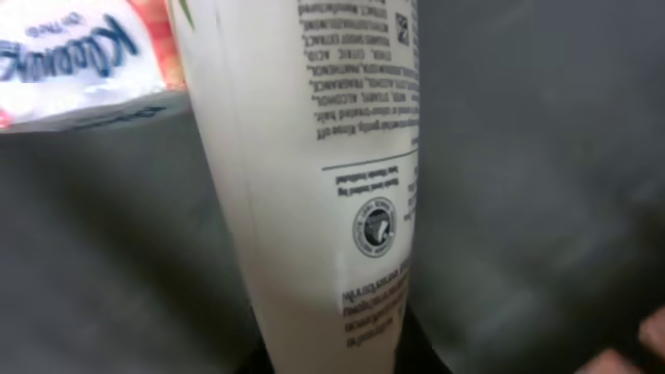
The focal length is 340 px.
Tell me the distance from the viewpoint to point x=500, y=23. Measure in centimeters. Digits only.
9.6
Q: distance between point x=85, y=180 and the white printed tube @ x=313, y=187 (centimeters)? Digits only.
7.4
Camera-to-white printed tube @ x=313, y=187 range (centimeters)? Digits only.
6.3
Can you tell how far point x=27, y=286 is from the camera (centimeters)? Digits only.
10.0
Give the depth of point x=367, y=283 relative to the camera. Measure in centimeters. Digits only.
6.8
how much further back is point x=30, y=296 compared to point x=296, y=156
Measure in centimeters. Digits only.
3.9
